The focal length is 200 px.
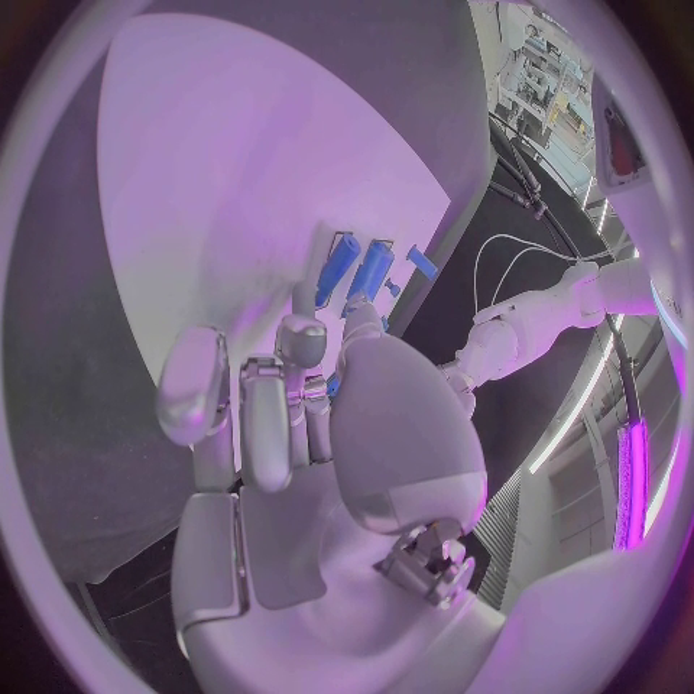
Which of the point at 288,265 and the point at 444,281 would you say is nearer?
the point at 288,265

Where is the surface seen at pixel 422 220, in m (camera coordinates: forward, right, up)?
(0.229, 0.112, 0.136)

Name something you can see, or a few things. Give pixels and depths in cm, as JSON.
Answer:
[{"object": "blue block", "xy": [375, 268], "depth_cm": 15.2}]

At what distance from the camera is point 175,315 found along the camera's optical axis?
0.076m

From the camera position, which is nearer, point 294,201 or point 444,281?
point 294,201

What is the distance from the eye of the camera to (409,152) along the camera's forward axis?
0.425 ft

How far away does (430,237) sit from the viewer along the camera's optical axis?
0.292 metres

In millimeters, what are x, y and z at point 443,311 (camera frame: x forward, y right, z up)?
(745, 431, 115)

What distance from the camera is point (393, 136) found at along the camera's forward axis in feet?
0.353

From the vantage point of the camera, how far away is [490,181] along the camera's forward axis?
1.531ft

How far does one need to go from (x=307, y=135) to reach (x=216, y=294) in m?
0.080

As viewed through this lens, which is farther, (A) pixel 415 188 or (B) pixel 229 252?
(A) pixel 415 188

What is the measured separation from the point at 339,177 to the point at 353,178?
14 mm

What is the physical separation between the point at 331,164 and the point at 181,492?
0.339 meters

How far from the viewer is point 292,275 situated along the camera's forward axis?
12.6cm

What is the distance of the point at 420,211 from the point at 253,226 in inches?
8.15

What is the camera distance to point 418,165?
0.489ft

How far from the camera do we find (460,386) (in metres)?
0.342
